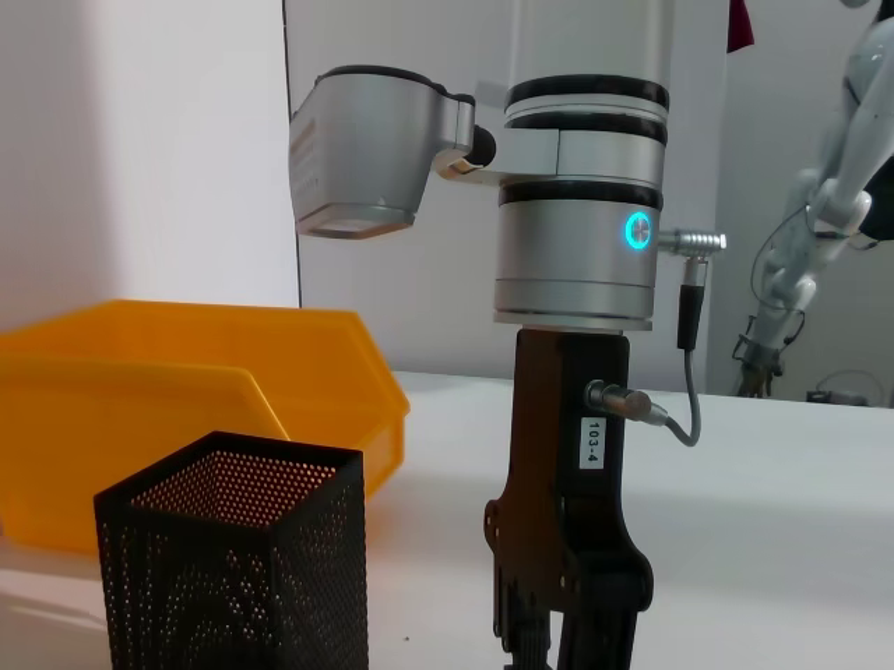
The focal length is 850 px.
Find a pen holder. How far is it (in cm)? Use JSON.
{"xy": [231, 572], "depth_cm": 28.3}
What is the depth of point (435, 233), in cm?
82.8
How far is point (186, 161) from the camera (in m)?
0.68
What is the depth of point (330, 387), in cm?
54.7
